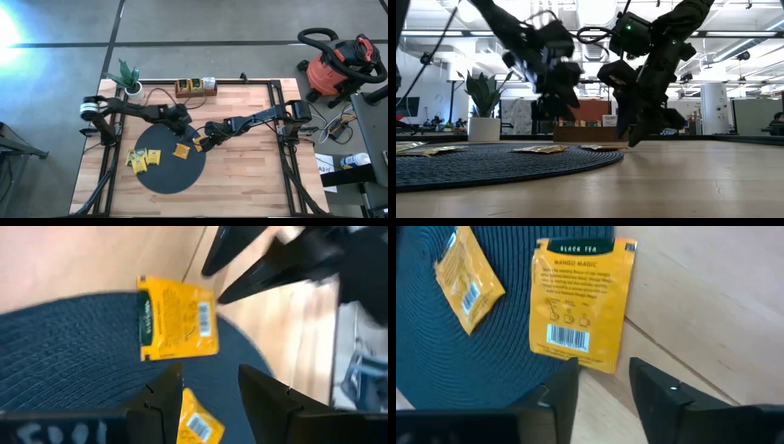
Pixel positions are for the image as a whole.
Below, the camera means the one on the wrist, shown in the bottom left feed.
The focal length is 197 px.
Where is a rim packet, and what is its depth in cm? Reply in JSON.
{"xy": [176, 322], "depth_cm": 16.1}
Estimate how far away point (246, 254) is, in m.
0.244
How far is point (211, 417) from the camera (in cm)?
18.1
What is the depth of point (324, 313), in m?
0.391
